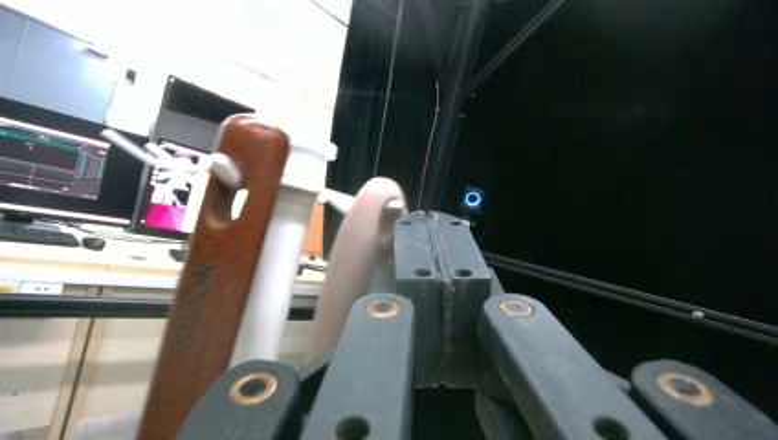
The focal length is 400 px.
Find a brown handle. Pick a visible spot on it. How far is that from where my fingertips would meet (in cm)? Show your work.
Where the fingertips would meet: at (426, 243), depth ~ 11.2 cm
Brown handle: at (224, 246), depth ~ 10.5 cm
Ahead = object depth - fingertip depth = 10.5 - 11.2 = -0.7 cm
Right of the fingertips ~ -5.4 cm
Down from the fingertips ~ 0.1 cm
Straight-line distance = sqrt(ahead**2 + right**2 + down**2) = sqrt((-0.7)**2 + (-5.4)**2 + 0.1**2) = 5.4 cm
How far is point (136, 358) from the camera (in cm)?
125.0
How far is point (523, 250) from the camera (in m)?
1.25
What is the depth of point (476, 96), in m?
1.41
